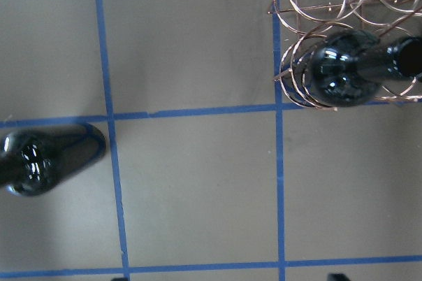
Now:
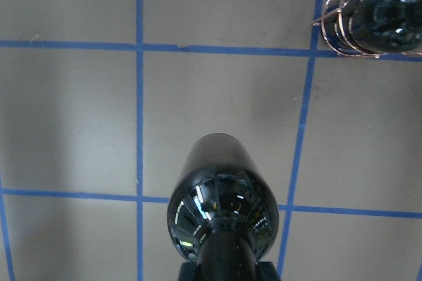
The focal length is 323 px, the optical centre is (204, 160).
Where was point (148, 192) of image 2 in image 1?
[134, 262]
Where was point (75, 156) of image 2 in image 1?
[56, 232]
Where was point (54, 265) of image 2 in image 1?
out of view
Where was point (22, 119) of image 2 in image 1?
[1, 200]
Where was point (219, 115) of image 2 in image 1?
[196, 176]
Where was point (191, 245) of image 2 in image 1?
moved
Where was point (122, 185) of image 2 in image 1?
[106, 257]
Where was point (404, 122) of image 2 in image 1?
[383, 163]
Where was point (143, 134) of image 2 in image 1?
[122, 203]
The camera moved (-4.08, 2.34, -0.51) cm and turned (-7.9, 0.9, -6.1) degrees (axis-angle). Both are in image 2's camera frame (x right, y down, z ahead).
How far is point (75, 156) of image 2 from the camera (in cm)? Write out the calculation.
Same point in image 1: (56, 232)
Lens distortion: small
With the camera's turn undone = (56, 232) rotated by (7.9, -0.9, 6.1) degrees = (48, 171)
Parallax in x = 48 - 75 = -27 px
Pixels from centre = 48 - 204 = -156 px
Depth = (focal length · move right - pixels from centre · move ahead) / parallax = (323 · (-4.08) - (-156) · (-0.51)) / (-27) = (-1317.84 - 79.56) / (-27) = -1397.4 / (-27) = 51.8 cm
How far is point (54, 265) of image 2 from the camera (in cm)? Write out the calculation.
Same point in image 1: out of view, so can't triangulate
Depth ≈ 58.3 cm
